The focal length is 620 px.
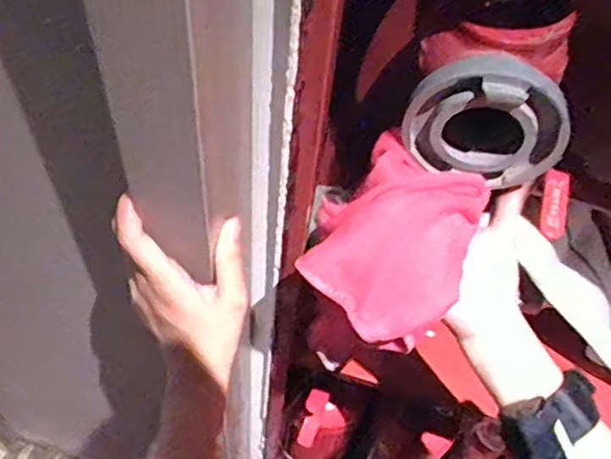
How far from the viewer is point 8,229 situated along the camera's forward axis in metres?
1.119

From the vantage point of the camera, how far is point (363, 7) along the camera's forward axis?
1.882ft

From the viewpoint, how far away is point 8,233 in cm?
112.7

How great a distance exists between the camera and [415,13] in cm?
52.7

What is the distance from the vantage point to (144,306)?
0.405 m

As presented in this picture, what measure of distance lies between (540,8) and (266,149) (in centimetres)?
20.7

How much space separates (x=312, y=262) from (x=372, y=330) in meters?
0.062

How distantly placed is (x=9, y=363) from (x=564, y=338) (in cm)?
109.3

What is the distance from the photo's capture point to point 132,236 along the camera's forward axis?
374 millimetres

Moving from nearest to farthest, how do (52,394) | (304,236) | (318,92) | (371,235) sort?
(318,92)
(371,235)
(304,236)
(52,394)

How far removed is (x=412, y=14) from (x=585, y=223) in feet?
0.962

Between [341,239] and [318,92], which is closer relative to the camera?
[318,92]

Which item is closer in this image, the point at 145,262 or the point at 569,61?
the point at 145,262

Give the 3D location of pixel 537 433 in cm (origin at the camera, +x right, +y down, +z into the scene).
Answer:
(14.5, 12.7, 38.8)

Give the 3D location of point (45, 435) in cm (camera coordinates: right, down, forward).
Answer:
(-57.6, 45.6, 137.6)

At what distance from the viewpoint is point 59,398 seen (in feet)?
4.364

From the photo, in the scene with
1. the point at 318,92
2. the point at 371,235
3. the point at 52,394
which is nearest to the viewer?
the point at 318,92

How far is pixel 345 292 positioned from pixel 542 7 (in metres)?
0.234

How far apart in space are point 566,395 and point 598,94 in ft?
0.729

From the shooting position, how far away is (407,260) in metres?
0.422

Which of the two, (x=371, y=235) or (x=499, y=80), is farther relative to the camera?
(x=371, y=235)

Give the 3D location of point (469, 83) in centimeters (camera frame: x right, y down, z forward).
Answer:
(10.0, -8.9, 37.8)

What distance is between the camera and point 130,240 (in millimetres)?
375
